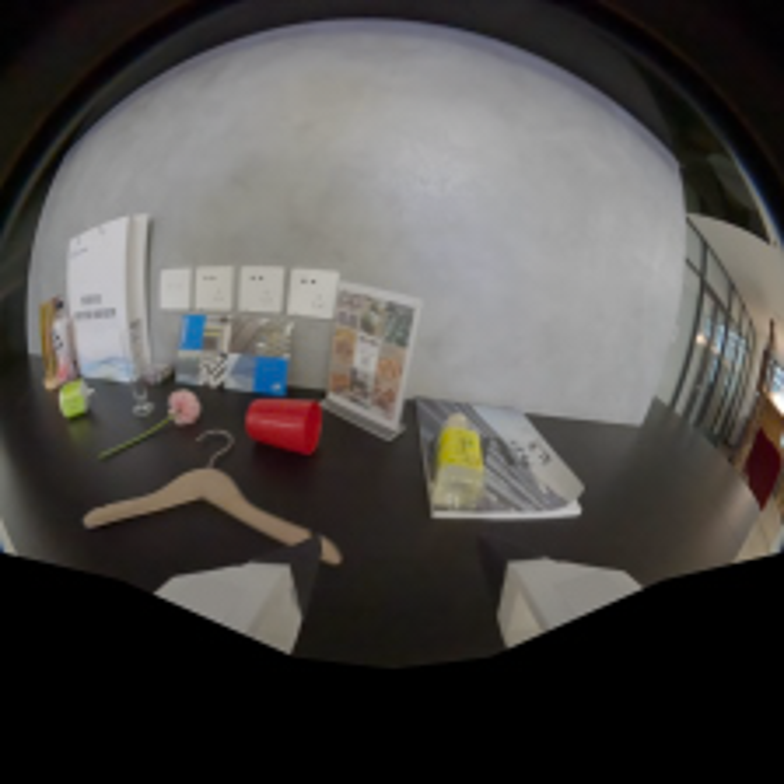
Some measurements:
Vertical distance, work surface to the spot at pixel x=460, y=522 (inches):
0.0
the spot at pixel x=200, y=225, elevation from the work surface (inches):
12.5
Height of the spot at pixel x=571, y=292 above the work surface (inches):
11.2
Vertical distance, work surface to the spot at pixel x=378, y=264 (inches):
9.9
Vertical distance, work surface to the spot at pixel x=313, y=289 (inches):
7.7
